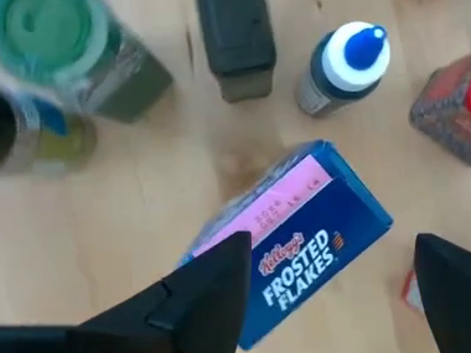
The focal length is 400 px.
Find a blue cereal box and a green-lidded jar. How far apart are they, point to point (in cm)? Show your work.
Blue cereal box: at (314, 218), depth ≈ 13.9 cm
Green-lidded jar: at (56, 37), depth ≈ 14.5 cm
Difference across the image ≈ 11.4 cm
Depth difference = 14.5 − 13.9 = 0.6 cm
Straight-line distance = √(difference across the image² + depth difference²) = √(11.4² + 0.6²) = 11.4 cm
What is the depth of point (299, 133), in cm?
26.6
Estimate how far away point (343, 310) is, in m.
0.27
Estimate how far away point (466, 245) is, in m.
0.28
